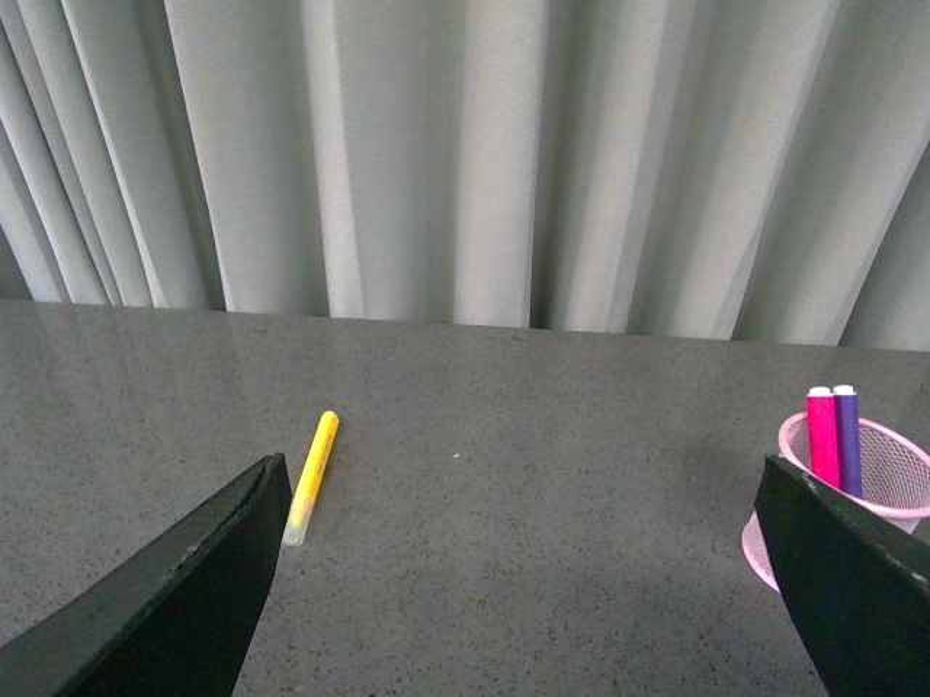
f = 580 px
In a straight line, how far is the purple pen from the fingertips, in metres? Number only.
0.359
